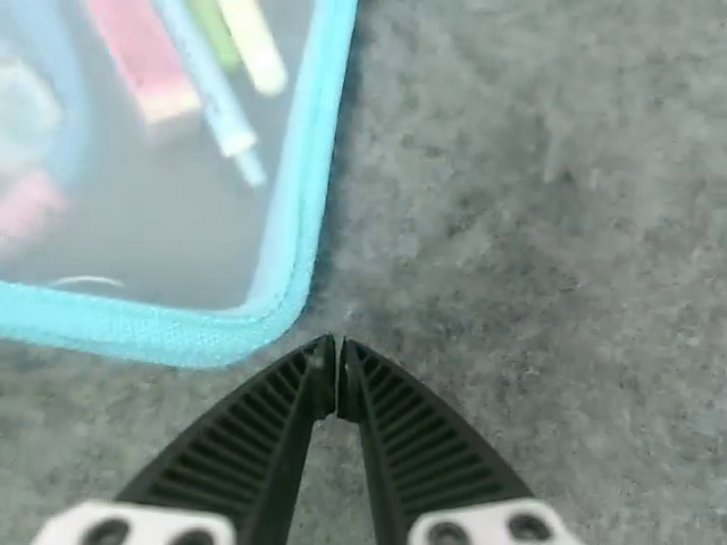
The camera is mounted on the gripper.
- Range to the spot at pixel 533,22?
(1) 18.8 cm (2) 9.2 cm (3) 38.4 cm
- 1
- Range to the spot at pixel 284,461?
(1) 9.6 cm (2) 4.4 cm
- 1
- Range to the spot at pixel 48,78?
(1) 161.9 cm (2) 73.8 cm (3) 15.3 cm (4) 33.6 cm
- 3
